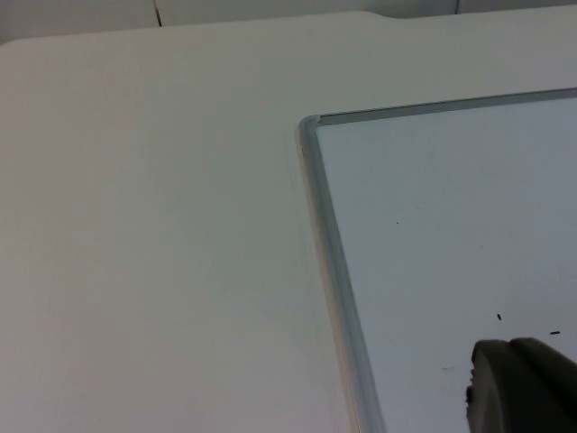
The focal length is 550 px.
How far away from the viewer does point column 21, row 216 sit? Close to 49.8 centimeters.
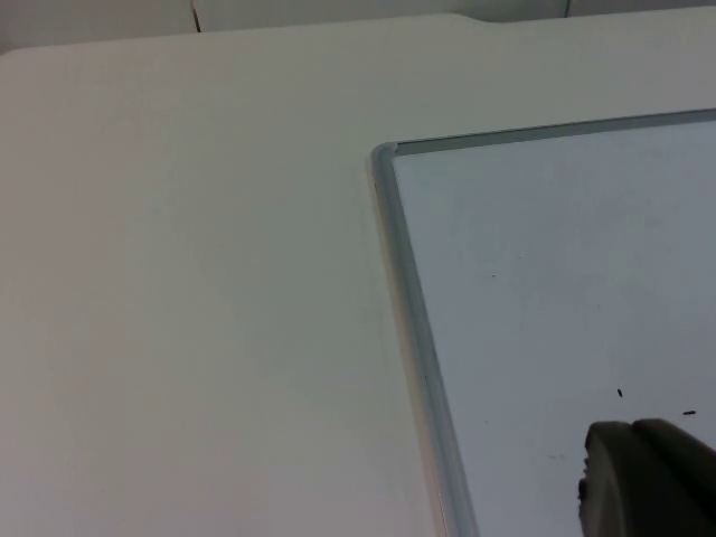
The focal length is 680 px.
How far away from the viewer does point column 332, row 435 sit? Close to 41.3 centimeters.
